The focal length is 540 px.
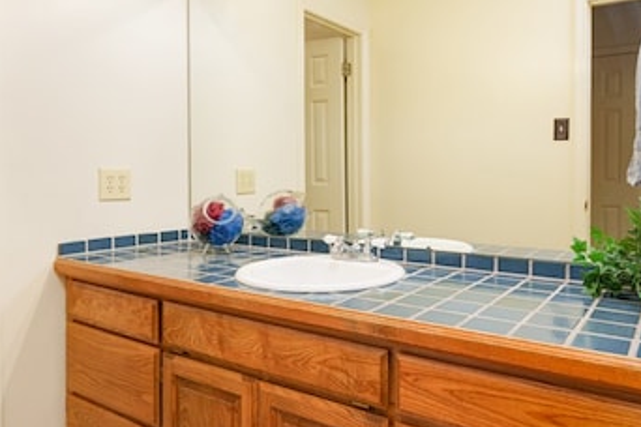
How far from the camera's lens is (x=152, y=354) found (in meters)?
1.57

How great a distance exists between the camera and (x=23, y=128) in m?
1.75

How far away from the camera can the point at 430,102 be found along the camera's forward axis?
1.67 metres

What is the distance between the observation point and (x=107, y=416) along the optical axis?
1.74 meters

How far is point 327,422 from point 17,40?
1477mm

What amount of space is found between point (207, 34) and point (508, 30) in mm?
1240

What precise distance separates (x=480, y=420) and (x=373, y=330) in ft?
0.84

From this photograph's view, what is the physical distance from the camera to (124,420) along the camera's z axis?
1684 millimetres

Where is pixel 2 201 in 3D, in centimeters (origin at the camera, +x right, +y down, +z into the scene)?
(-96, -4, 172)

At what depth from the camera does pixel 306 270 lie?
170 centimetres

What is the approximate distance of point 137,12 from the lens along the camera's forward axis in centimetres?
203

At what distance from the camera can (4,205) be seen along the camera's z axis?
172 centimetres

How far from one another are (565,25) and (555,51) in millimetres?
71

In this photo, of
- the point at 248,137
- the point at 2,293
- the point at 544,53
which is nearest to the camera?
the point at 544,53

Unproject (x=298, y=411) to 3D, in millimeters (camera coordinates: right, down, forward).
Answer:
(-43, 439, 1231)

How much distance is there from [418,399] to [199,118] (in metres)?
1.55

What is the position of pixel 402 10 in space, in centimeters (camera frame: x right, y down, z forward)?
(27, -66, 170)

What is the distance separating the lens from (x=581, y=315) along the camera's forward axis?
41.8 inches

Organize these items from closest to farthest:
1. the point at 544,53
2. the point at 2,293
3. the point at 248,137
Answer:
the point at 544,53 → the point at 2,293 → the point at 248,137

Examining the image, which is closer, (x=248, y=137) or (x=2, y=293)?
(x=2, y=293)

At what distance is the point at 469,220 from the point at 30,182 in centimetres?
139

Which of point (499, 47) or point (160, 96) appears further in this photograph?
point (160, 96)

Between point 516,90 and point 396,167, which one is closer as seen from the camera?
point 516,90
